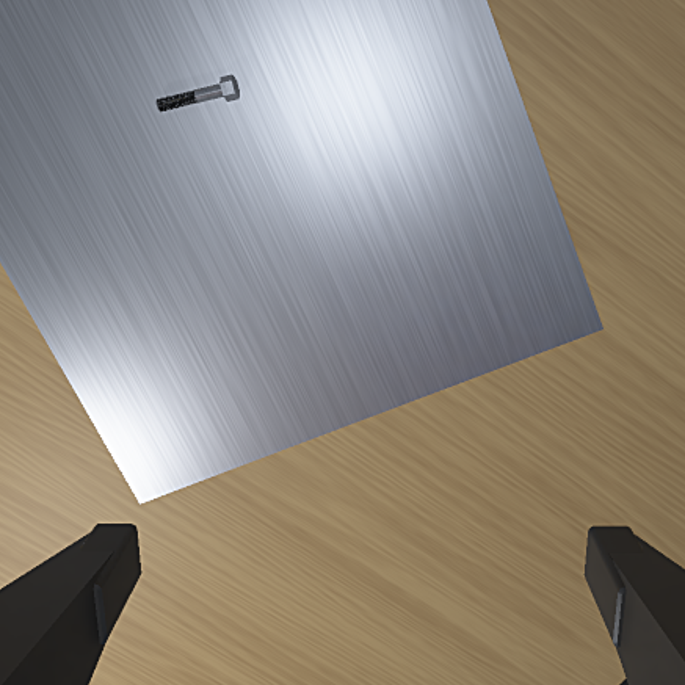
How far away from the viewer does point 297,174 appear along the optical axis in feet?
1.159

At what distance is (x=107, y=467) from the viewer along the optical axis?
1.349 ft

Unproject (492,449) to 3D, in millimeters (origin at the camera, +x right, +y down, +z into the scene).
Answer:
(77, 54, 391)

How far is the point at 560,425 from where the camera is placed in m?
0.384

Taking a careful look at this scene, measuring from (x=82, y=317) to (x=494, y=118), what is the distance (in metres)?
0.219

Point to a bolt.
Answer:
[202, 94]

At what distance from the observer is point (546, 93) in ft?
1.093

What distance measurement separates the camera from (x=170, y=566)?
1.405 ft

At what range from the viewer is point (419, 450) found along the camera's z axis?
0.394 meters

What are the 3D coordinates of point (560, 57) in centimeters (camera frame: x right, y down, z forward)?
(9.5, -12.4, 32.8)

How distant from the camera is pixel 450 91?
0.336 metres

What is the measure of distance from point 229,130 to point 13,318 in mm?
145

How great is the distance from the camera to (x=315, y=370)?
15.11 inches

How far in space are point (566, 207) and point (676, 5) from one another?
0.095 metres
